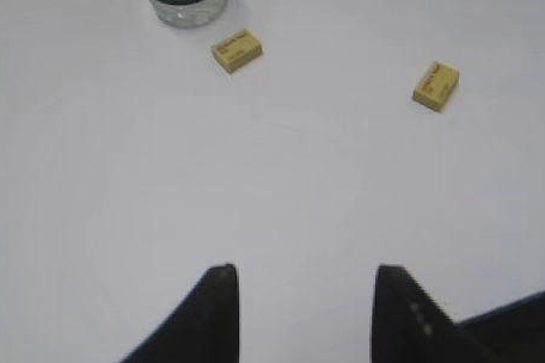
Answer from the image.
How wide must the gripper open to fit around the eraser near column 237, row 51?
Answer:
~2.2 cm
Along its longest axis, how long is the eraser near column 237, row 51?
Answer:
~3.4 cm
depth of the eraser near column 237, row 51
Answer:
~43.0 cm
